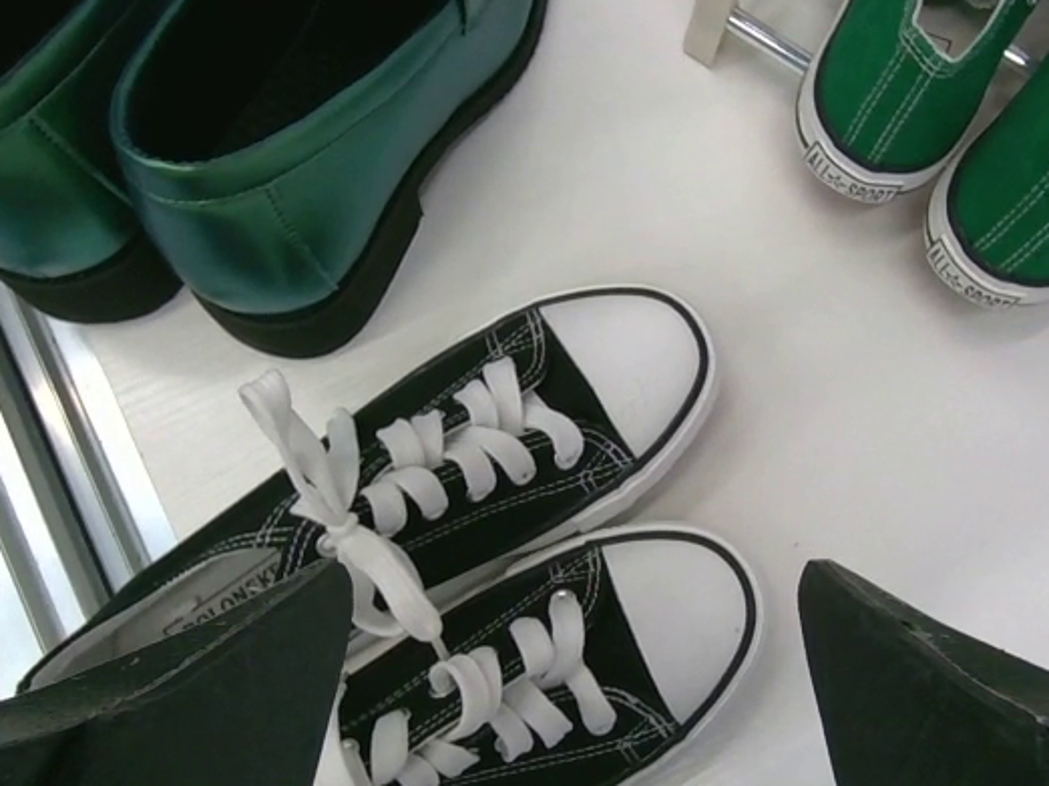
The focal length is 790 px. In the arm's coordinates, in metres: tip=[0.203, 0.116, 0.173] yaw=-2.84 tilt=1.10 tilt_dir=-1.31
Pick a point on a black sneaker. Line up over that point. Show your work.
Black sneaker: pixel (607, 644)
Going straight down, the gripper lands at: (551, 618)
Offset right in the picture ≈ 0.019 m
Offset up in the picture ≈ -0.008 m
Picture right, in the arm's axes = (cos(yaw), sin(yaw)) = (cos(-2.84), sin(-2.84)) = (-0.955, -0.297)
Picture up, in the arm's axes = (-sin(yaw), cos(yaw)) = (0.297, -0.955)
Move = offset right · picture right + offset up · picture up = 0.019 · (-0.955, -0.297) + (-0.008) · (0.297, -0.955) = (-0.021, 0.002) m
Goal = tip + move = (0.203, 0.116) + (-0.021, 0.002) = (0.182, 0.118) m
Distance to move = √((-0.021)² + 0.002²) = 0.021 m
Already lined up (within 0.02 m)? 0.021 ≥ 0.02, so no
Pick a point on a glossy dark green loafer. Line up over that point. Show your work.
Glossy dark green loafer: pixel (282, 139)
Going straight down, the gripper lands at: (551, 618)
Offset right in the picture ≈ -0.086 m
Offset up in the picture ≈ 0.141 m
Picture right, in the arm's axes = (cos(yaw), sin(yaw)) = (cos(-2.84), sin(-2.84)) = (-0.955, -0.297)
Picture up, in the arm's axes = (-sin(yaw), cos(yaw)) = (0.297, -0.955)
Move = offset right · picture right + offset up · picture up = -0.086 · (-0.955, -0.297) + 0.141 · (0.297, -0.955) = (0.124, -0.109) m
Goal = tip + move = (0.203, 0.116) + (0.124, -0.109) = (0.327, 0.007) m
Distance to move = √(0.124² + (-0.109)²) = 0.165 m
Already lined up (within 0.02 m)? 0.165 ≥ 0.02, so no
